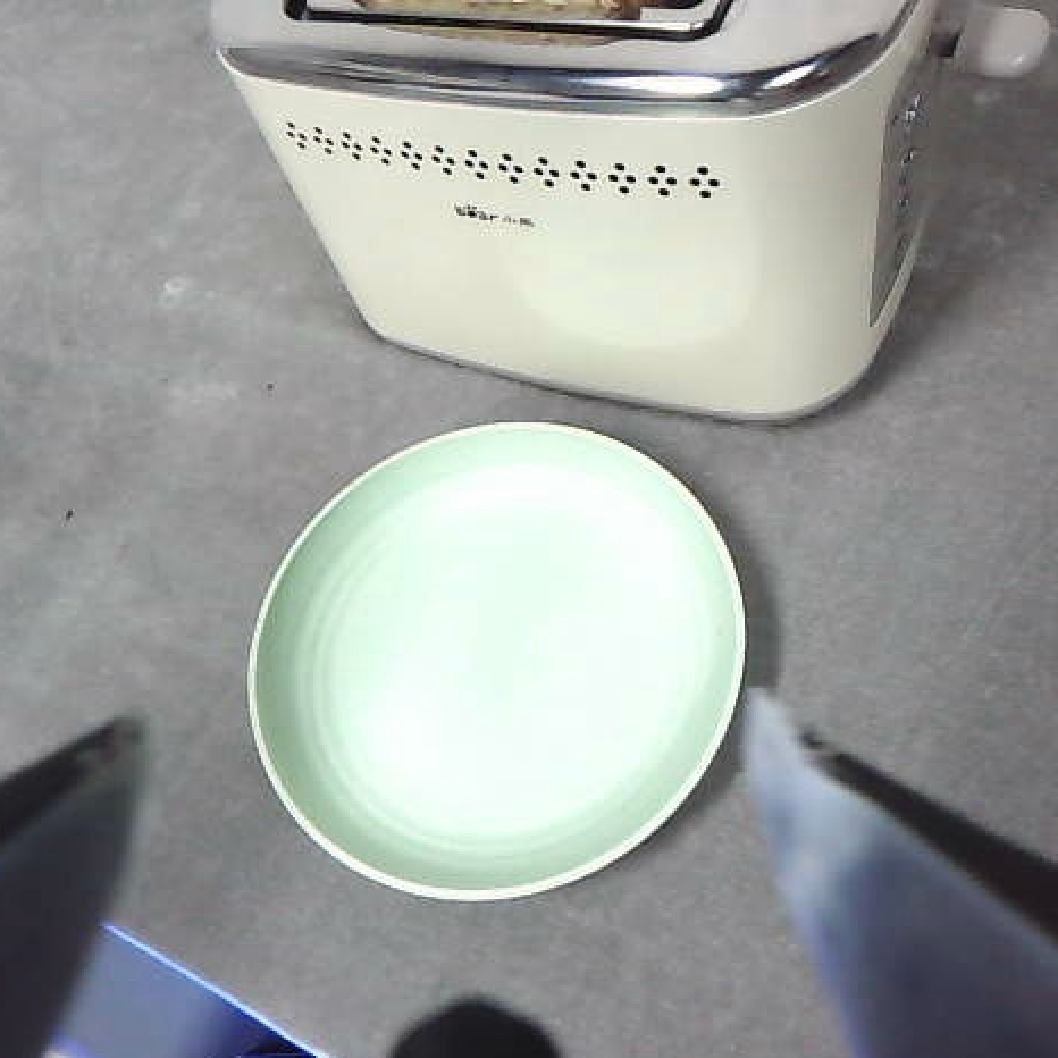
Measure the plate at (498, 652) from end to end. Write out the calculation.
True span: about 19.7 cm
Opposite edges: (250, 661), (743, 661)
Apparent span = 743 - 250 = 493 px
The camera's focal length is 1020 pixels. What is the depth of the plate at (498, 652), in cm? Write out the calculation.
Distance from the camera = focal length * true span / apparent span = 1020 * 19.7 / 493 = 40.8 cm
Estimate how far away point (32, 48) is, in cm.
76.2
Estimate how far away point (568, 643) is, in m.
0.415
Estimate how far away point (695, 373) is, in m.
0.412
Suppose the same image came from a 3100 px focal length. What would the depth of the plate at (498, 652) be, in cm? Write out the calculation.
Distance from the camera = focal length * true span / apparent span = 3100 * 19.7 / 493 = 123.9 cm
